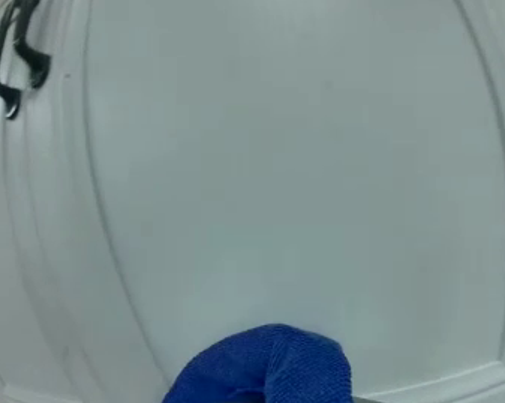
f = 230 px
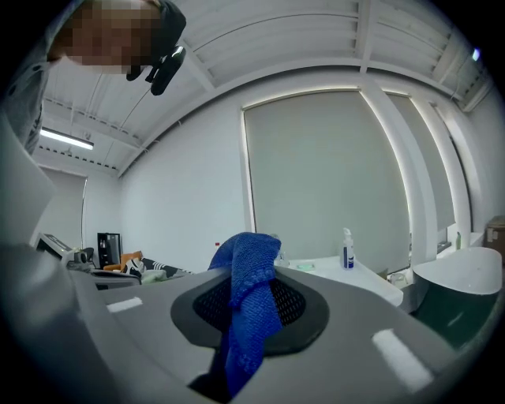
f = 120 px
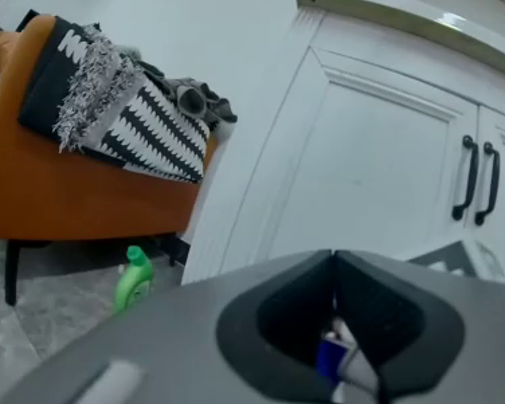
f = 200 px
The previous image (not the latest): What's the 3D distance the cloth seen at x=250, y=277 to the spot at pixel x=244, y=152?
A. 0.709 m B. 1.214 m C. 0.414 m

B

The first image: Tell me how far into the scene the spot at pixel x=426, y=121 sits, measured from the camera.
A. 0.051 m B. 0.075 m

B

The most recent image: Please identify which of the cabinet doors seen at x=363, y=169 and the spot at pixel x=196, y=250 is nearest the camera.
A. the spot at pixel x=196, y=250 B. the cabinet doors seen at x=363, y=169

B

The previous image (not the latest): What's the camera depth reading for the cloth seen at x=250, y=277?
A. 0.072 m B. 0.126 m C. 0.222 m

A

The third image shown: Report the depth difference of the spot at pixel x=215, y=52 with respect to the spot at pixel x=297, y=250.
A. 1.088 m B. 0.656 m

B

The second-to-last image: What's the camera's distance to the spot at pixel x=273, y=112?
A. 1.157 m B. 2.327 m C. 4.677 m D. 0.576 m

A

